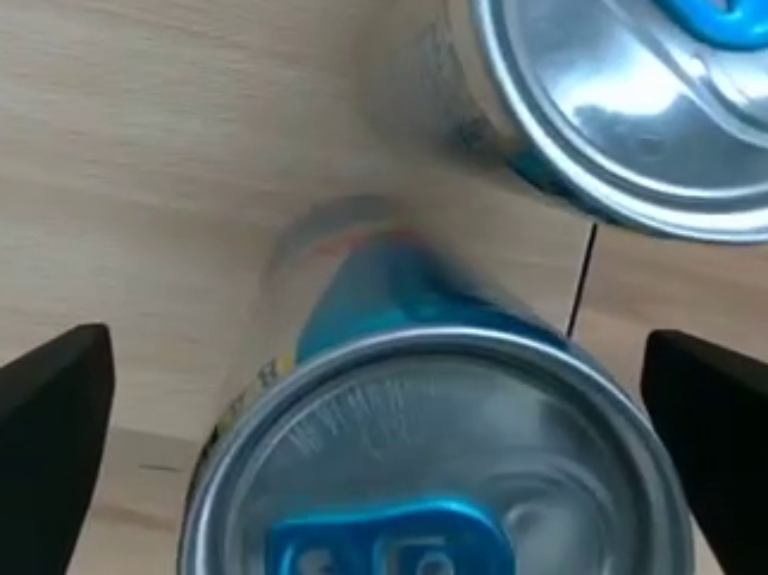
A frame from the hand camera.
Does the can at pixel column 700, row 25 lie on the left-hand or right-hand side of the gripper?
Right.
